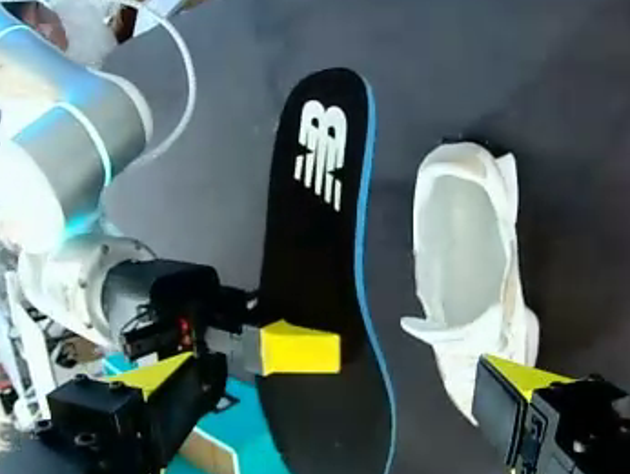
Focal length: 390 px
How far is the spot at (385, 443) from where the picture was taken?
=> Roughly 18.3 cm.
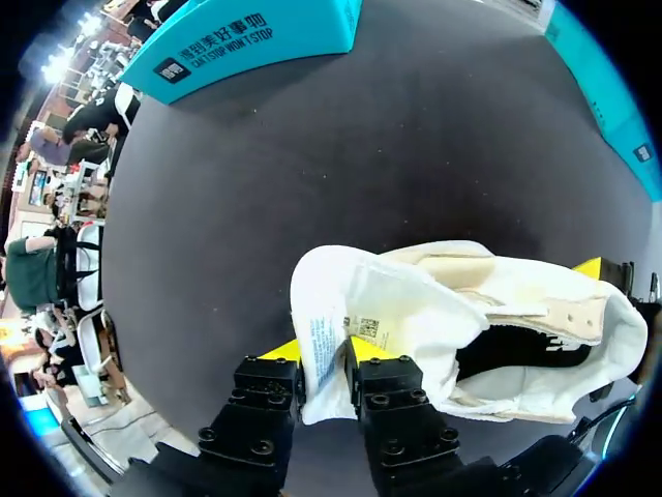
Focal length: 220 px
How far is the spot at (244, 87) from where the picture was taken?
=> Roughly 21.1 cm.
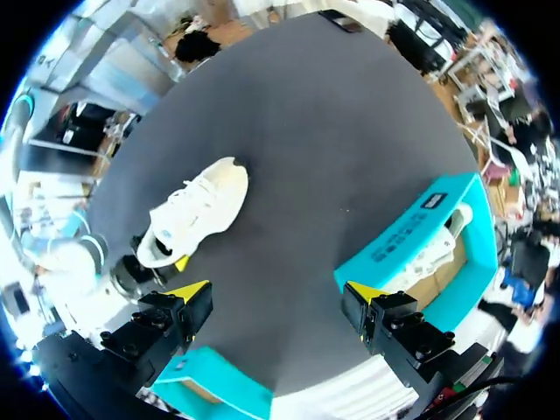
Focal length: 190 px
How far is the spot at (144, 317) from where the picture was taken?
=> Roughly 5.7 cm.
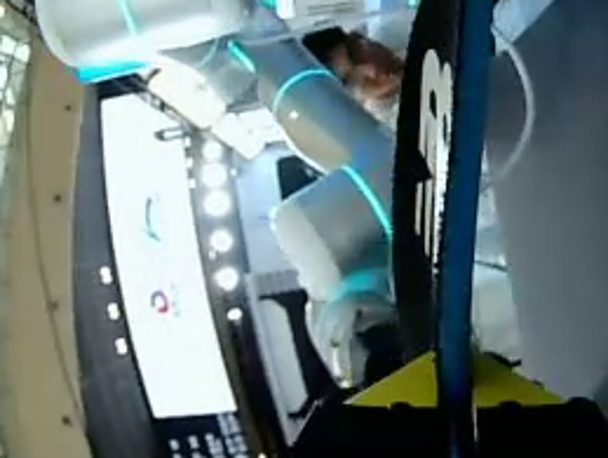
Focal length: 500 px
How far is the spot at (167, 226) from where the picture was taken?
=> Roughly 676.2 cm.
